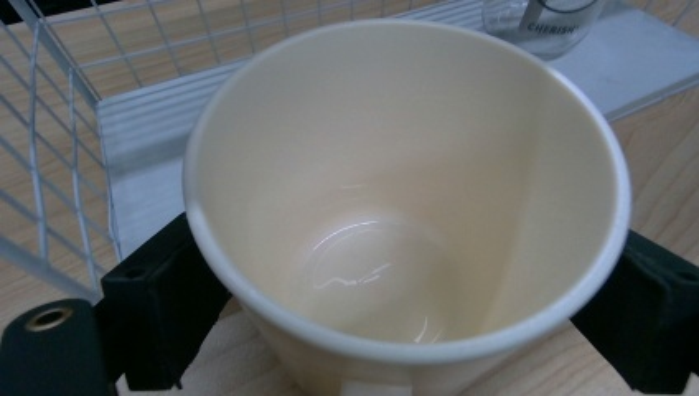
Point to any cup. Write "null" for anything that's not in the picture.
(404, 188)
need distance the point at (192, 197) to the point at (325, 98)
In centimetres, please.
Approximately 5.1 cm.
